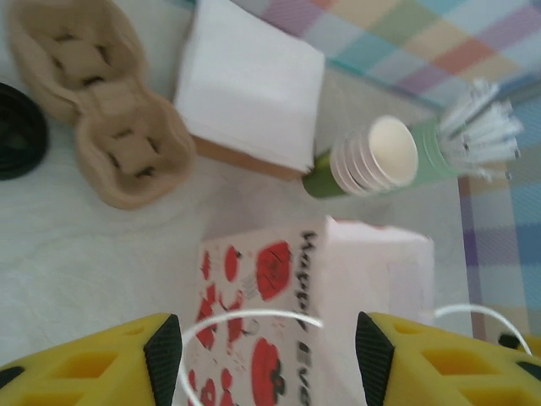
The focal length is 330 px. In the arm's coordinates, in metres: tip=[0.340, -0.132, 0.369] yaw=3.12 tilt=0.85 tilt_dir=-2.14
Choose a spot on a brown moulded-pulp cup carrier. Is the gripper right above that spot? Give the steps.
Brown moulded-pulp cup carrier: at (78, 50)
Where the gripper would land: (112, 298)
Gap right in the image ≈ -0.070 m
Gap up in the image ≈ 0.258 m
Image right, in the arm's axes = (cos(yaw), sin(yaw)) = (cos(3.12), sin(3.12)) = (-1.000, 0.022)
Image up, in the arm's axes = (-sin(yaw), cos(yaw)) = (-0.022, -1.000)
Move = gap right × image right + gap up × image up = -0.070 × (-1.000, 0.022) + 0.258 × (-0.022, -1.000) = (0.064, -0.260) m
New position = tip + move = (0.340, -0.132) + (0.064, -0.260) = (0.404, -0.392) m
Length of the move = √(0.064² + (-0.260)²) = 0.268 m
Lined up (within 0.02 m)? 0.268 ≥ 0.02, so no
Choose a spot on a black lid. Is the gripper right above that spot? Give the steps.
Black lid: at (23, 124)
Where the gripper would land: (112, 298)
Gap right in the image ≈ -0.108 m
Gap up in the image ≈ 0.173 m
Image right, in the arm's axes = (cos(yaw), sin(yaw)) = (cos(3.12), sin(3.12)) = (-1.000, 0.022)
Image up, in the arm's axes = (-sin(yaw), cos(yaw)) = (-0.022, -1.000)
Move = gap right × image right + gap up × image up = -0.108 × (-1.000, 0.022) + 0.173 × (-0.022, -1.000) = (0.104, -0.175) m
New position = tip + move = (0.340, -0.132) + (0.104, -0.175) = (0.444, -0.307) m
Length of the move = √(0.104² + (-0.175)²) = 0.204 m
Lined up (within 0.02 m)? 0.204 ≥ 0.02, so no
